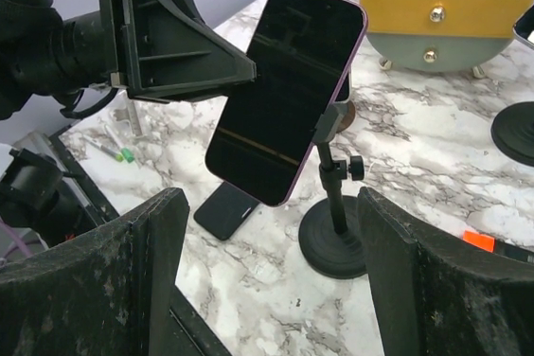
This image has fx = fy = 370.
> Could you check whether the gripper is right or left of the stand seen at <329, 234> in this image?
left
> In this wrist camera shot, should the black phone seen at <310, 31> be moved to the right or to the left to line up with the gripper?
left
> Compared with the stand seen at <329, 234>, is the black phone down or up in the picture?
up
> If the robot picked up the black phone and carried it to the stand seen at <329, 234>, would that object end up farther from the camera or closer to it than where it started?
farther
